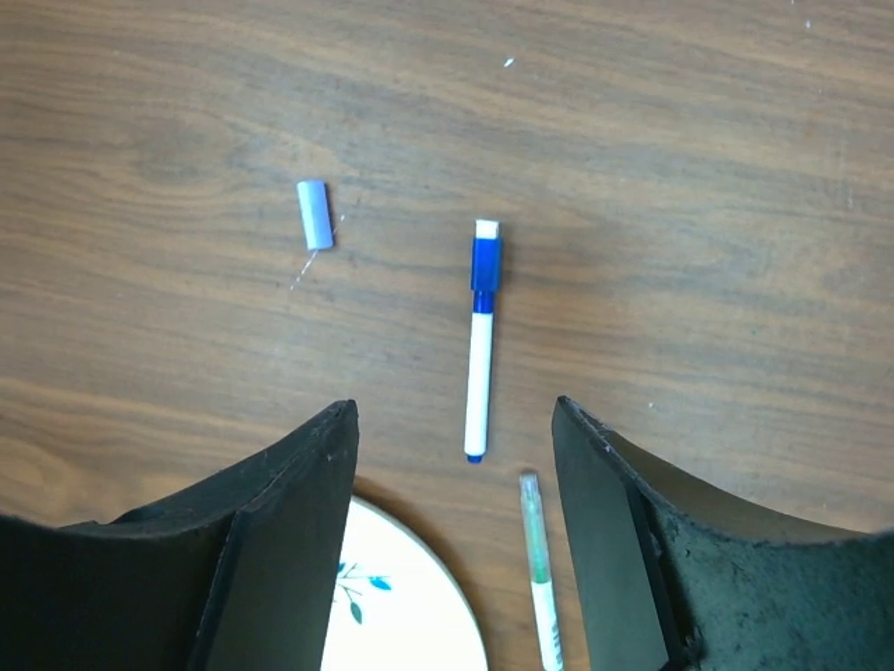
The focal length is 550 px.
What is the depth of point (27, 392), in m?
0.310
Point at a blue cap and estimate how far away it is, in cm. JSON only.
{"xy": [312, 189], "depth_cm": 24.6}
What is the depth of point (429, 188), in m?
0.246
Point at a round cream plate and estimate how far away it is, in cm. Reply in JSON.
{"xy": [401, 615], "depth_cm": 28.1}
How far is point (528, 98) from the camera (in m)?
0.231
